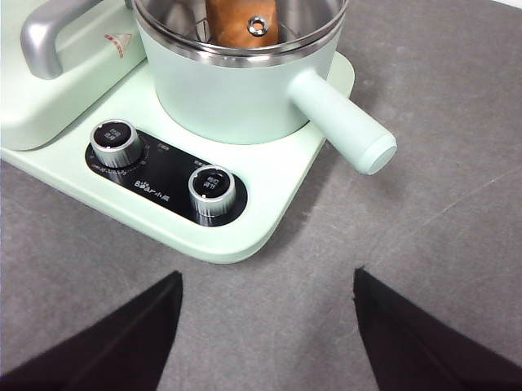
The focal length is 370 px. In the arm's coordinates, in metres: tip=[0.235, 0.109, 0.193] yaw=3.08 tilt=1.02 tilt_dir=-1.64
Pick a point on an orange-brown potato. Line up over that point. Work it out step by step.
Orange-brown potato: at (237, 19)
Going straight down, the gripper lands at: (264, 385)
Error right in the image ≈ -0.023 m
Error up in the image ≈ 0.220 m
Image right, in the arm's axes = (cos(yaw), sin(yaw)) = (cos(3.08), sin(3.08)) = (-0.998, 0.062)
Image up, in the arm's axes = (-sin(yaw), cos(yaw)) = (-0.062, -0.998)
Move = error right × image right + error up × image up = -0.023 × (-0.998, 0.062) + 0.220 × (-0.062, -0.998) = (0.009, -0.221) m
New position = tip + move = (0.235, 0.109) + (0.009, -0.221) = (0.244, -0.112) m
Distance to move = √(0.009² + (-0.221)²) = 0.221 m
Already lined up (within 0.02 m)? 0.221 ≥ 0.02, so no
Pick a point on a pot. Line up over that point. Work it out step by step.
Pot: at (237, 90)
Going straight down, the gripper lands at: (264, 385)
Error right in the image ≈ -0.021 m
Error up in the image ≈ 0.164 m
Image right, in the arm's axes = (cos(yaw), sin(yaw)) = (cos(3.08), sin(3.08)) = (-0.998, 0.062)
Image up, in the arm's axes = (-sin(yaw), cos(yaw)) = (-0.062, -0.998)
Move = error right × image right + error up × image up = -0.021 × (-0.998, 0.062) + 0.164 × (-0.062, -0.998) = (0.011, -0.165) m
New position = tip + move = (0.235, 0.109) + (0.011, -0.165) = (0.246, -0.056) m
Distance to move = √(0.011² + (-0.165)²) = 0.165 m
Already lined up (within 0.02 m)? 0.165 ≥ 0.02, so no
